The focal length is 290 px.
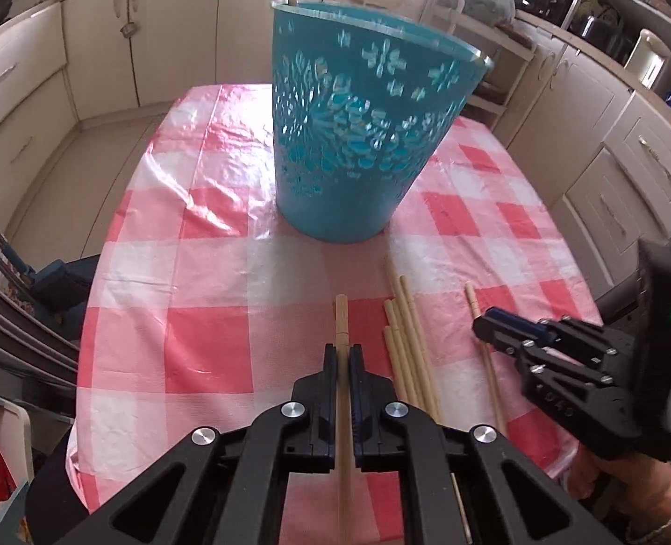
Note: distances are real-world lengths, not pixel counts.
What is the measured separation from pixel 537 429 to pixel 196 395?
0.804 ft

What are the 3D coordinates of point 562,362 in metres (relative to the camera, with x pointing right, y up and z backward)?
(0.136, -0.053, -0.127)

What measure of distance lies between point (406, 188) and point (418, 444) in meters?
0.172

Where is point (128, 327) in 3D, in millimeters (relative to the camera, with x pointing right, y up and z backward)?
(-135, -35, -150)

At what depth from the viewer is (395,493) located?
129 millimetres

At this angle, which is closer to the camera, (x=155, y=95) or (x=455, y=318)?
(x=455, y=318)

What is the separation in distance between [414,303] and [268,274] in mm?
106

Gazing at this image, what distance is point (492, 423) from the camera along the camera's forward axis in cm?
16.2

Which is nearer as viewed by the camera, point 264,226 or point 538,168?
point 264,226

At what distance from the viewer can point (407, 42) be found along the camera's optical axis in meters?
0.086

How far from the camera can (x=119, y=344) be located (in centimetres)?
14.3

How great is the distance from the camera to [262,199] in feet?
0.758

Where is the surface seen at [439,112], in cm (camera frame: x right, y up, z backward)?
(5.2, 8.2, -12.3)

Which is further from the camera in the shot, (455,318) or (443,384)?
(455,318)

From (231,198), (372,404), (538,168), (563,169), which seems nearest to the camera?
(372,404)

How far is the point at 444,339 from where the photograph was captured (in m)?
0.193

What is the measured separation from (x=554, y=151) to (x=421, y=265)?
0.892 m

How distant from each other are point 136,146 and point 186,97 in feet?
2.741

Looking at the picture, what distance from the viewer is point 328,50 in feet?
0.323

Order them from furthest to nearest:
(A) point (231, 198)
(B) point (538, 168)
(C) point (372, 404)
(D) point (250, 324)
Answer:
(B) point (538, 168), (A) point (231, 198), (D) point (250, 324), (C) point (372, 404)

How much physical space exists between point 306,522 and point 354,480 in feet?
0.124

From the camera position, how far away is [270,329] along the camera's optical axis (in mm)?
174

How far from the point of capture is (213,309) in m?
0.172
